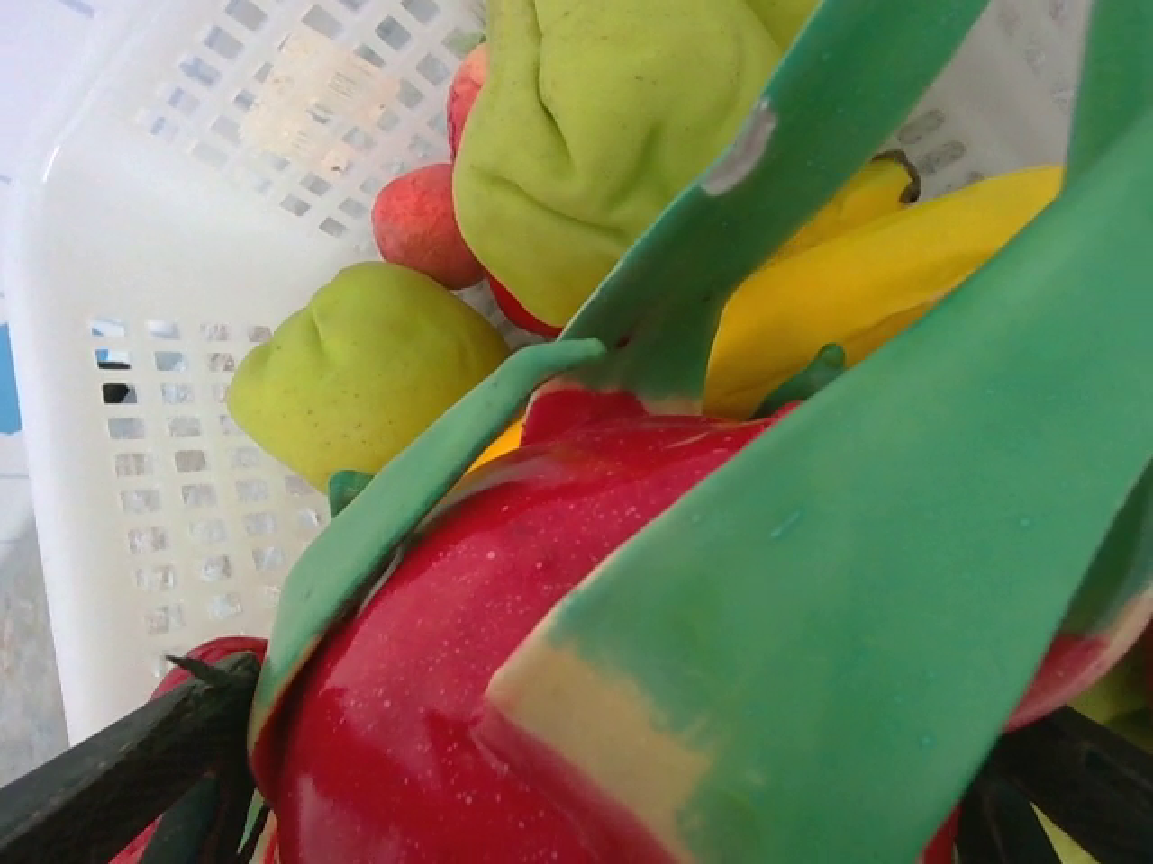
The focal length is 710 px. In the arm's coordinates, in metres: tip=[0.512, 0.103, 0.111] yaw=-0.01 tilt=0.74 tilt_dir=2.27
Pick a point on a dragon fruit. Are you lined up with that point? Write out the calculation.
Dragon fruit: pixel (505, 720)
Spot straight below the gripper: (598, 690)
Offset right in the image ≈ 0.009 m (as if seen from straight overhead; perspective puts the point's pixel left of the landing spot)
Offset up in the image ≈ 0.006 m (as if seen from straight overhead; perspective puts the point's pixel below the landing spot)
Image right, in the arm's axes = (cos(yaw), sin(yaw)) = (cos(-0.01), sin(-0.01)) = (1.000, -0.010)
Image up, in the arm's axes = (-sin(yaw), cos(yaw)) = (0.010, 1.000)
Move = offset right × image right + offset up × image up = 0.009 × (1.000, -0.010) + 0.006 × (0.010, 1.000) = (0.009, 0.006) m
Goal = tip + move = (0.512, 0.103) + (0.009, 0.006) = (0.521, 0.109) m
Length of the move = √(0.009² + 0.006²) = 0.011 m
Lined up (within 0.02 m)? 0.011 < 0.02, so yes
